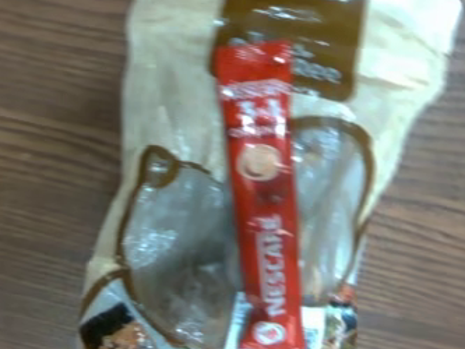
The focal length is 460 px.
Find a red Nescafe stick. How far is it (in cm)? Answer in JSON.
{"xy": [253, 66], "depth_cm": 20.0}
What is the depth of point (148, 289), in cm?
22.9
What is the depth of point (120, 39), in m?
0.234
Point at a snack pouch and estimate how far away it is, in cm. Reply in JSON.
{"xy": [286, 57], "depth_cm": 20.2}
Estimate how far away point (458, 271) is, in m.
0.246
